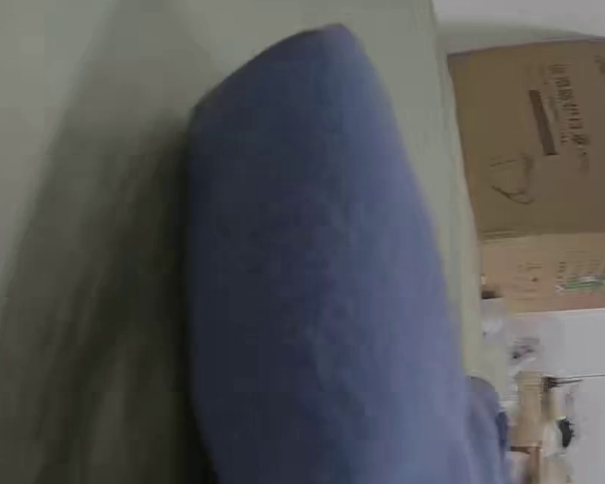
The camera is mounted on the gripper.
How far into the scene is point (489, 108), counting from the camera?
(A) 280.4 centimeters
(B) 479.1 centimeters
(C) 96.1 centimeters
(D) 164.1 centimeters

(C)

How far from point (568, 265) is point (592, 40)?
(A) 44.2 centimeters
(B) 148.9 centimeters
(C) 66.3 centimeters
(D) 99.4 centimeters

(C)

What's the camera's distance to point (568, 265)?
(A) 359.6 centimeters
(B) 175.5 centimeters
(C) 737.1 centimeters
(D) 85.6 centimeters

(D)

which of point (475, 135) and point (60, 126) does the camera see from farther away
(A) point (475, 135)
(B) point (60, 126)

(A)

